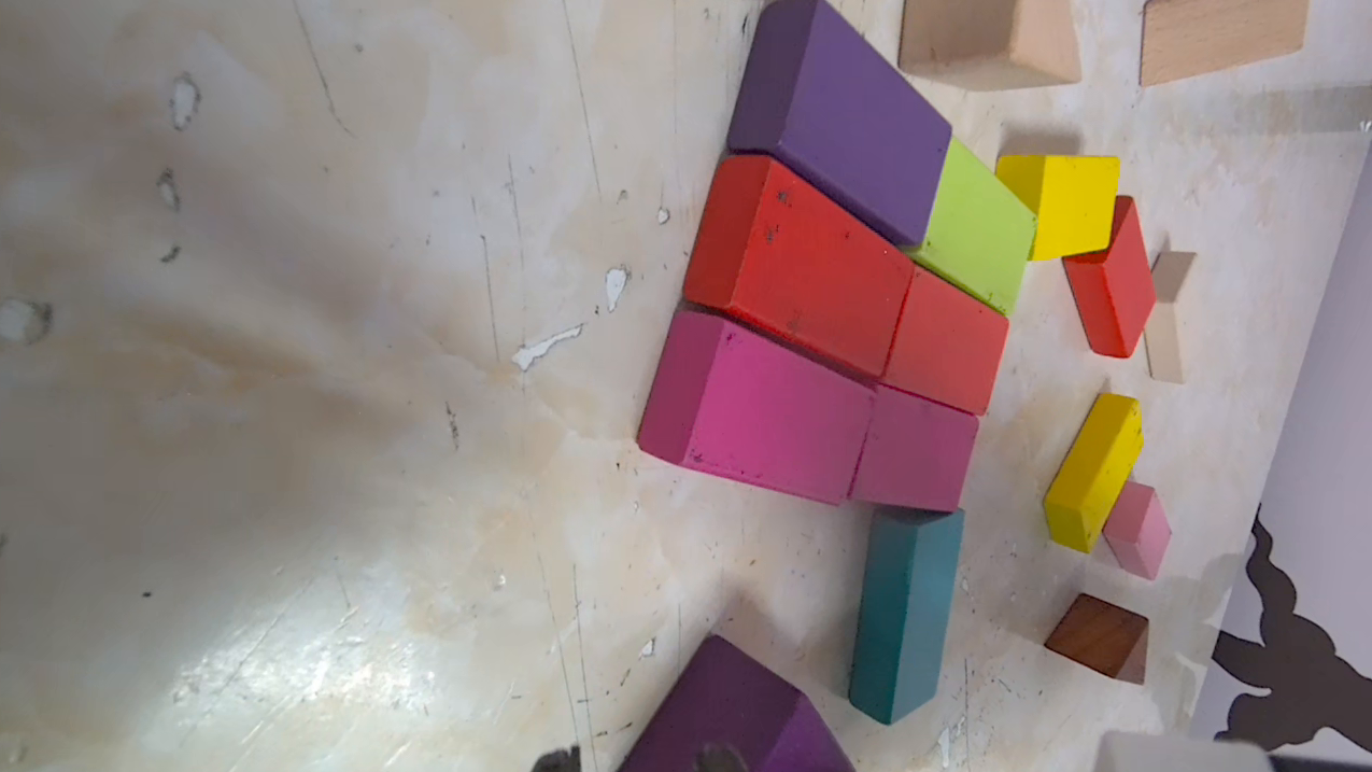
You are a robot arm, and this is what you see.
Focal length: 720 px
The teal block seen at (908, 604): how long?
Answer: Around 6.3 centimetres long.
Report the depth value at the teal block seen at (908, 604).
Answer: The teal block seen at (908, 604) sits about 21.3 centimetres away.
